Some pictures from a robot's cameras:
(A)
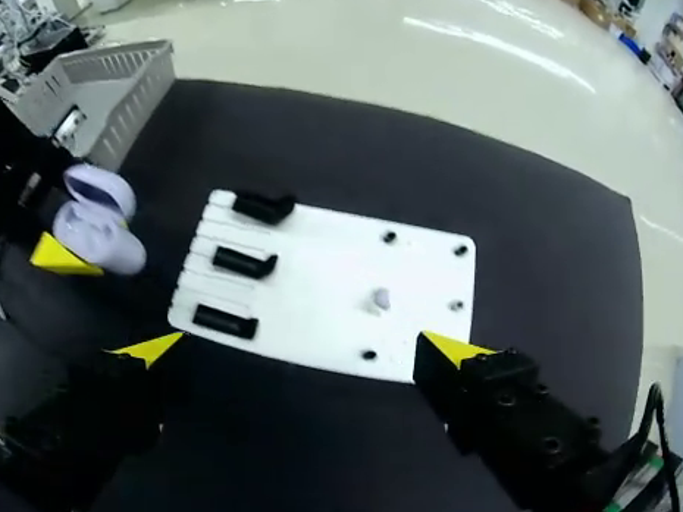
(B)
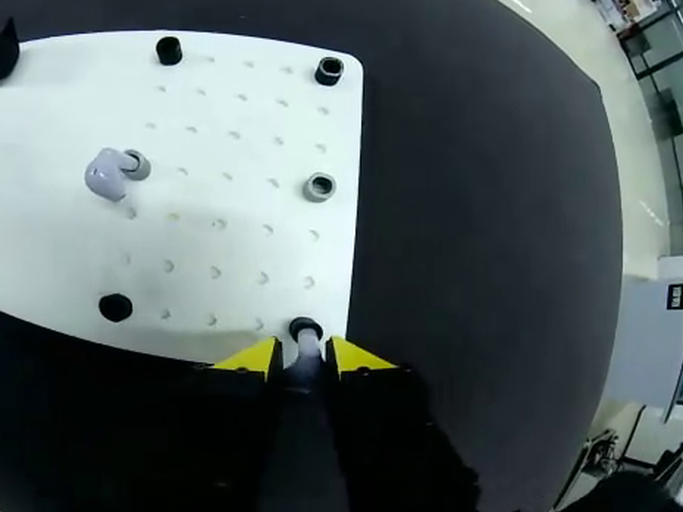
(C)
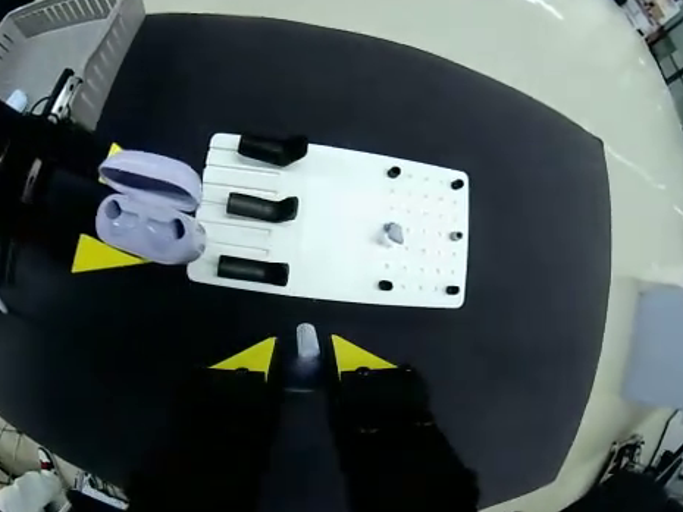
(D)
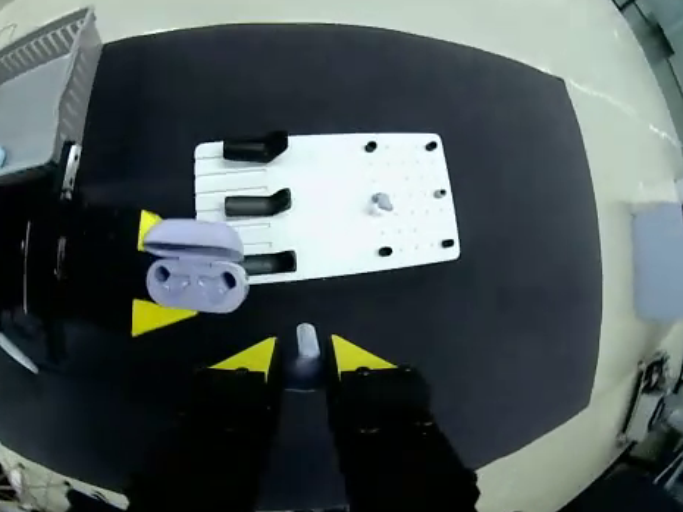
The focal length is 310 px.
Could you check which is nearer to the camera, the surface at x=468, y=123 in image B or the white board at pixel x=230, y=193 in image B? From the camera's viewpoint, the closer of the surface at x=468, y=123 in image B and the white board at pixel x=230, y=193 in image B is the white board at pixel x=230, y=193 in image B.
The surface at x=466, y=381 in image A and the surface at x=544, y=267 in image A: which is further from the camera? Of the surface at x=466, y=381 in image A and the surface at x=544, y=267 in image A, the more distant from the viewpoint is the surface at x=544, y=267 in image A.
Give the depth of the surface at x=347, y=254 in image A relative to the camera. The surface at x=347, y=254 in image A is at a depth of 308 mm.
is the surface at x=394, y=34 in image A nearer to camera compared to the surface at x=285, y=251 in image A no
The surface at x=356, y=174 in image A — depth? The surface at x=356, y=174 in image A has a depth from the camera of 346 mm.
